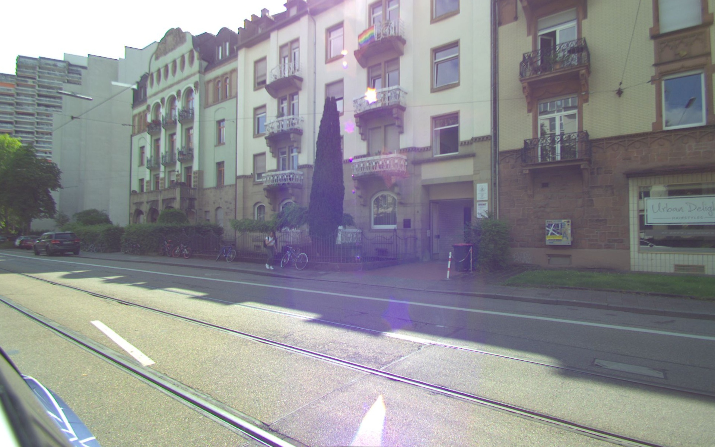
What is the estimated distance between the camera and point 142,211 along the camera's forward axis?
34.9 meters

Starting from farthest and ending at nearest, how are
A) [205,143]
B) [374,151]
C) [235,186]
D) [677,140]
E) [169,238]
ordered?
[205,143] → [235,186] → [169,238] → [374,151] → [677,140]

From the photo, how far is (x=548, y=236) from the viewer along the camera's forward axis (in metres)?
15.3

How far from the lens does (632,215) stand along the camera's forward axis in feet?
45.6

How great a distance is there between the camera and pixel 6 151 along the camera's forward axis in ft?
178

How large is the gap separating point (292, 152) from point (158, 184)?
2046 centimetres

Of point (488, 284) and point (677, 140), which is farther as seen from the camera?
point (677, 140)

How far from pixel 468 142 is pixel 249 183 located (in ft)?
56.1

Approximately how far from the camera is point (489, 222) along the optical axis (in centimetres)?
1538

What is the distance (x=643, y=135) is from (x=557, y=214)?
13.0 feet

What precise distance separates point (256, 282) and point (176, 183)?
84.8 ft

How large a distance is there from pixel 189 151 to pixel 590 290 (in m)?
31.5

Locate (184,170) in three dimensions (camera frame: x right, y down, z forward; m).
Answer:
(-15.15, -4.59, 33.69)

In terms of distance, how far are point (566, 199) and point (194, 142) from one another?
94.7ft

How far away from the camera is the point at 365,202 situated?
21.1 meters

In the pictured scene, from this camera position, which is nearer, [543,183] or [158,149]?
[543,183]

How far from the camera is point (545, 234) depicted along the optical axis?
1567 centimetres

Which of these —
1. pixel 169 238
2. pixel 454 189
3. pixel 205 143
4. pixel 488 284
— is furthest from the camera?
pixel 205 143

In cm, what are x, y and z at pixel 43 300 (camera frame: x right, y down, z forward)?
(-700, 172, 843)

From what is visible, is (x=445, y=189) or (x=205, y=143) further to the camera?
(x=205, y=143)

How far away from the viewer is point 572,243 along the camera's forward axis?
48.6 feet

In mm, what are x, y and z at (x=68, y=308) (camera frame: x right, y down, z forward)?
(-5723, 1688, 7512)

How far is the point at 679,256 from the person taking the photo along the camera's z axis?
13.0 metres
